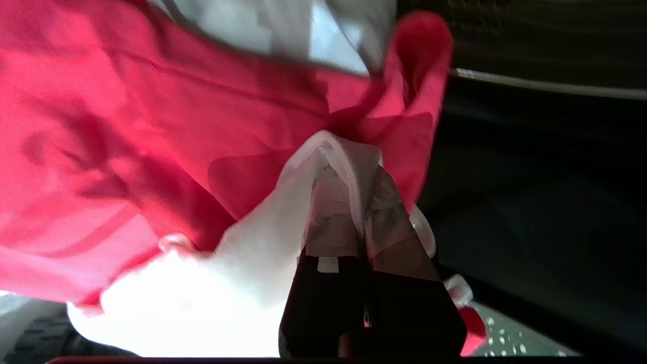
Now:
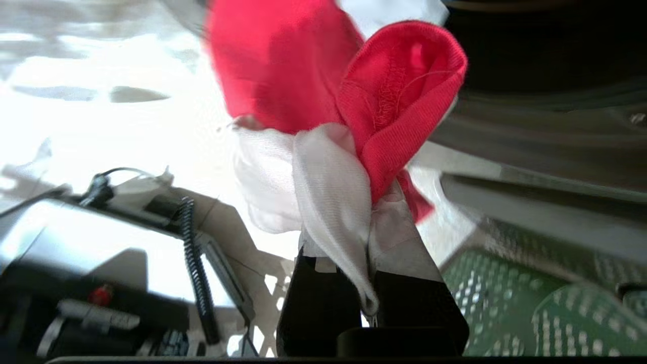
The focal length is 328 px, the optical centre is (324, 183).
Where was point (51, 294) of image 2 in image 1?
out of view
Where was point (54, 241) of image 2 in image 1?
out of view
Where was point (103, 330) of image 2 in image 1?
out of view
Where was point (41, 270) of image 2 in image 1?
out of view
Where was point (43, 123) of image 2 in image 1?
out of view
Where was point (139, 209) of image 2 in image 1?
out of view
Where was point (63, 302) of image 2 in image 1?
out of view
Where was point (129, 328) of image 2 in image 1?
out of view
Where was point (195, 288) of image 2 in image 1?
out of view
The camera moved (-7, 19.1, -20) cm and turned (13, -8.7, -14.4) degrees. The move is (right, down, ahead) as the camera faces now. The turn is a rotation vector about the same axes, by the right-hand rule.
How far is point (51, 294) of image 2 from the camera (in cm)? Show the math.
In image 1: out of view, so can't triangulate
Depth ≈ 51.8 cm
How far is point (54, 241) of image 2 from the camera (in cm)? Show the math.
In image 1: out of view, so can't triangulate
Depth ≈ 49.6 cm
